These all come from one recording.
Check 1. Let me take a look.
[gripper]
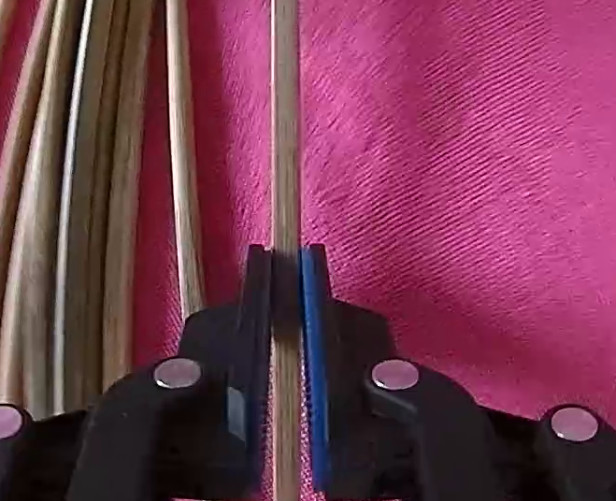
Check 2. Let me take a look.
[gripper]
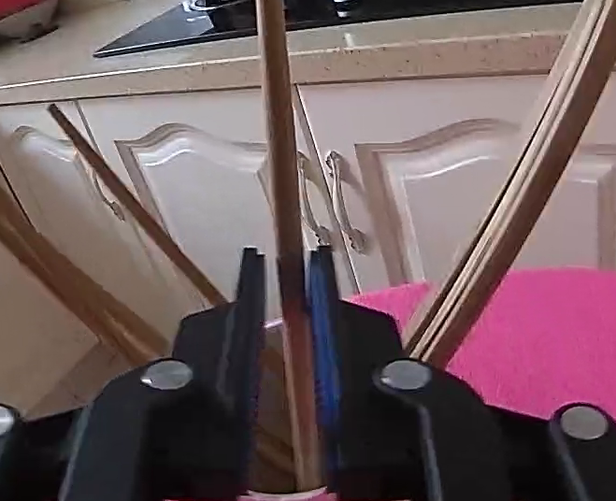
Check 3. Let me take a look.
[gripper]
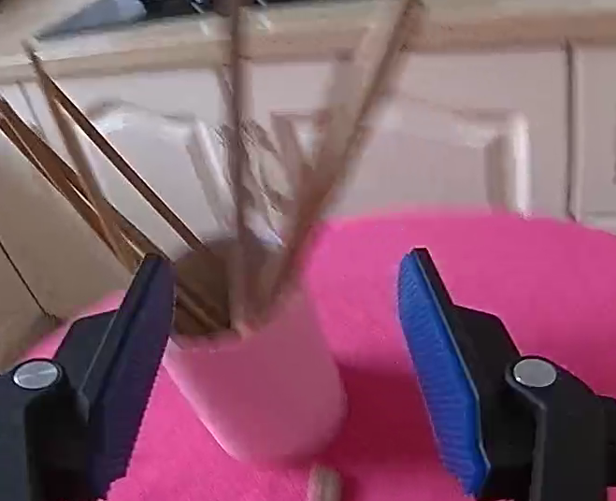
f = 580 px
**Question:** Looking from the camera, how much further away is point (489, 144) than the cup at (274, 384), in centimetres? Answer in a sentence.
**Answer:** From the viewpoint, point (489, 144) is farther than the cup at (274, 384) by approximately 33.7cm.

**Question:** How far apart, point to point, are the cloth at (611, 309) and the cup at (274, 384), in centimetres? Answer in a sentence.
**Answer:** Going straight from the cloth at (611, 309) to the cup at (274, 384) covers 21.1cm.

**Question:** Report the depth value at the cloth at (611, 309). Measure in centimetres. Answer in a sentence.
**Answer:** From the lens, the cloth at (611, 309) is about 32.4cm away.

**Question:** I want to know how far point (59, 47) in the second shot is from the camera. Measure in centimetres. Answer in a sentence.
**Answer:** The distance from the camera to point (59, 47) in the second shot is 102.9cm.

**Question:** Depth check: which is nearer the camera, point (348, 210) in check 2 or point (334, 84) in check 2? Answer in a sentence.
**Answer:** Of point (348, 210) in check 2 and point (334, 84) in check 2, the lower depth value goes to point (334, 84) in check 2.

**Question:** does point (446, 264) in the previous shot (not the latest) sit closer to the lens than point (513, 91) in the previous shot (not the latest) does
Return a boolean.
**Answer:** false

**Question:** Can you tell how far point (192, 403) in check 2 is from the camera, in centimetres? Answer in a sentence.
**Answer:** The camera is separated from point (192, 403) in check 2 by 8.0cm.

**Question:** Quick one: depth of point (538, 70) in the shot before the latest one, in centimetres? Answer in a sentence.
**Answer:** Point (538, 70) in the shot before the latest one is at a depth of 45.0cm.

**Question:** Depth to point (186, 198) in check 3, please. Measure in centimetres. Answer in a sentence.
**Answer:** Looking through the camera, point (186, 198) in check 3 is about 86.7cm away.

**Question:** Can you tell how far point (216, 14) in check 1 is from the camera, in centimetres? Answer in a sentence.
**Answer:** Relative to the camera, point (216, 14) in check 1 sits at a depth of 13.3cm.

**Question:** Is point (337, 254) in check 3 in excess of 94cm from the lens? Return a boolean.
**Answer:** false

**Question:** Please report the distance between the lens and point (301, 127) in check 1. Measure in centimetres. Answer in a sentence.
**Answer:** The distance from the camera to point (301, 127) in check 1 is 13.3cm.

